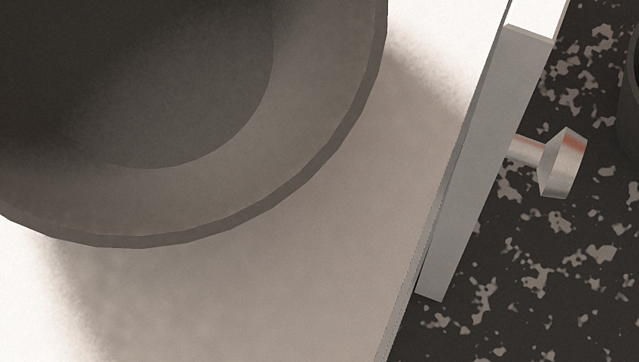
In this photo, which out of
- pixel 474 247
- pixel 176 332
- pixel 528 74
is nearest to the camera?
pixel 176 332

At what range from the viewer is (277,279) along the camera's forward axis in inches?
15.57

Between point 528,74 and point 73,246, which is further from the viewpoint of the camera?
point 528,74

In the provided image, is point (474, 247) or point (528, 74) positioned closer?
point (528, 74)

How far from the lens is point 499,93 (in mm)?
463

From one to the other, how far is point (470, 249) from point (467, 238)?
14.8 cm

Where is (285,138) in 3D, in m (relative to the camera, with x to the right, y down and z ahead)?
(-0.008, -0.010, 0.390)

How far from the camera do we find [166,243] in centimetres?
35.9

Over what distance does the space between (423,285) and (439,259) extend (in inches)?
2.59

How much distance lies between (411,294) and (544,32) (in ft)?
1.20

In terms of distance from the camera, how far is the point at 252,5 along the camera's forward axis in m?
0.41

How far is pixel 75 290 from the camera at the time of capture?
395mm

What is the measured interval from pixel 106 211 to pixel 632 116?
1.324ft

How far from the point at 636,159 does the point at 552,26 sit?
38.6 cm

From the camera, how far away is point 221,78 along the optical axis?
0.40m

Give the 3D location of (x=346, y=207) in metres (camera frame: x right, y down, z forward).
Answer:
(0.007, 0.007, 0.400)

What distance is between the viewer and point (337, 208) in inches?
15.75

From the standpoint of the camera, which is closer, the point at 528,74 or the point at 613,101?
the point at 528,74

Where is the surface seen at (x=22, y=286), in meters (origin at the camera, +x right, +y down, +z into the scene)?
(-0.073, 0.026, 0.395)

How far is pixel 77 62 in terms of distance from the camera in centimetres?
40.5

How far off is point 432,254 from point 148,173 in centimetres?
30.4

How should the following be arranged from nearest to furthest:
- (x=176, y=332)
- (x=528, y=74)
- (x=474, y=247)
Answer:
(x=176, y=332), (x=528, y=74), (x=474, y=247)

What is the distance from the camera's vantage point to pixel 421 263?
2.523 feet
